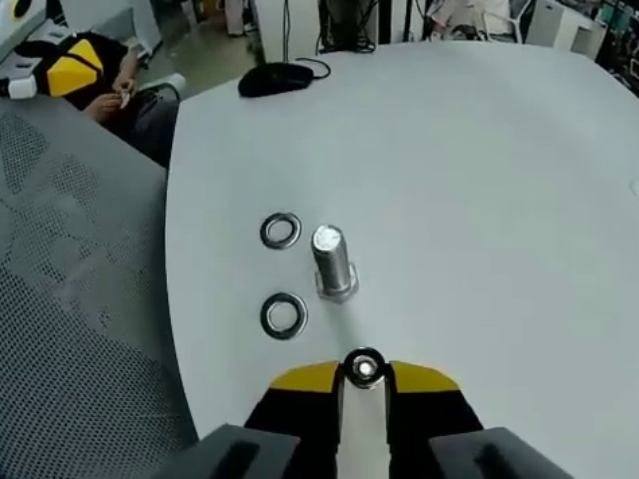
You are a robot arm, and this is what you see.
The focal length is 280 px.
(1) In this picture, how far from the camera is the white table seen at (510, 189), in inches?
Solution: 9.3 in
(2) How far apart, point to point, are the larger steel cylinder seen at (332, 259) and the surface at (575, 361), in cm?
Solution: 21.3 cm
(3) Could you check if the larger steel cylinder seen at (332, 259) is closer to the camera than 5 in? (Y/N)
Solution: N
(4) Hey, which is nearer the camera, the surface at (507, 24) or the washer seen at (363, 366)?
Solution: The washer seen at (363, 366)
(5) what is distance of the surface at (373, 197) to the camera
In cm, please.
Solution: 24.9 cm
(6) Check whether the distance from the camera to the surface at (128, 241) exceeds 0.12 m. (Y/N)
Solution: Y
